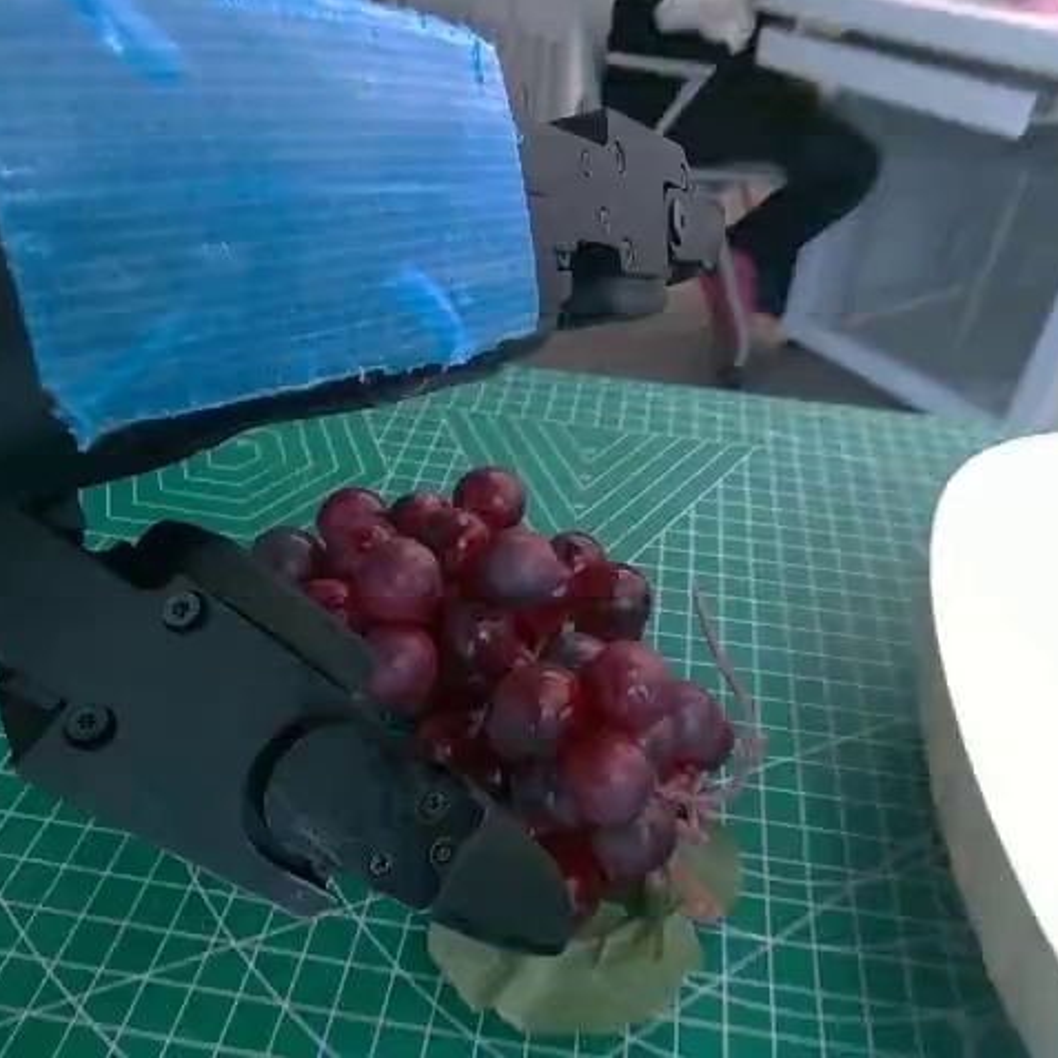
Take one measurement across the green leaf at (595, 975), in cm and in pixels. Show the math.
Actual size ~ 4.8 cm
Edges: (452, 982), (687, 971)
Size in pixels = sqrt((687 - 452)**2 + (982 - 971)**2) = 235 px
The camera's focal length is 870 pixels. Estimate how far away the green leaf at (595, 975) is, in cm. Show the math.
Distance = focal length * actual size / size in pixels = 870 * 4.8 / 235 = 17.8 cm
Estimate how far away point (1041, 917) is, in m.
0.145
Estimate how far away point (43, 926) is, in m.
0.180
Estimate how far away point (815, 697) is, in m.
0.245
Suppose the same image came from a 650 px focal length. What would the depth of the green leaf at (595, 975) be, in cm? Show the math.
Distance = focal length * actual size / size in pixels = 650 * 4.8 / 235 = 13.3 cm
